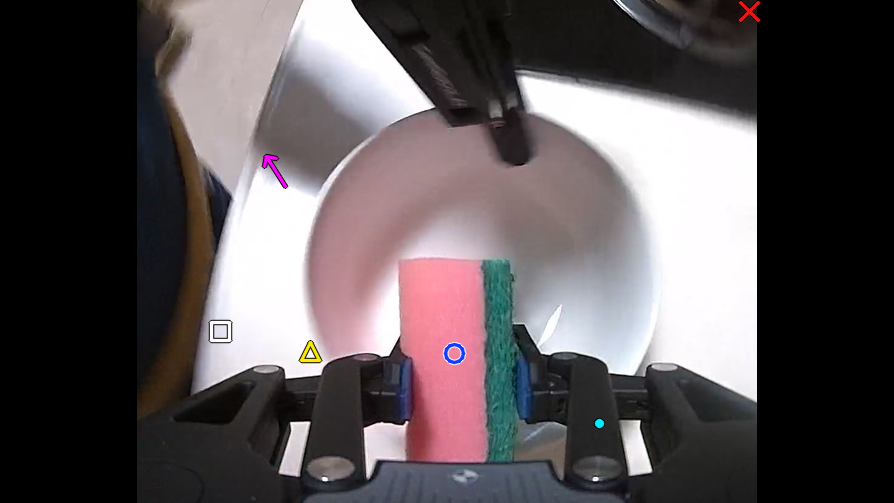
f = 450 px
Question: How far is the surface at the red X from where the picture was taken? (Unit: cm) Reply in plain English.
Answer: Somewhere near 27.9 centimeters.

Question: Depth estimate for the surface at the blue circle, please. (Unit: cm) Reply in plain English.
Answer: 11.3 centimeters or so.

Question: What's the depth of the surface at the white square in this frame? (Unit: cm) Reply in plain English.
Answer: Roughly 23.6 centimeters.

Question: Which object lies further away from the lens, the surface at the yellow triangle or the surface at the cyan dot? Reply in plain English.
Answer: The surface at the yellow triangle is further away.

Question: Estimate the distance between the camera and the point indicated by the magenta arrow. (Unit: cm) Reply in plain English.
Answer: The point indicated by the magenta arrow sits about 26.0 centimeters away.

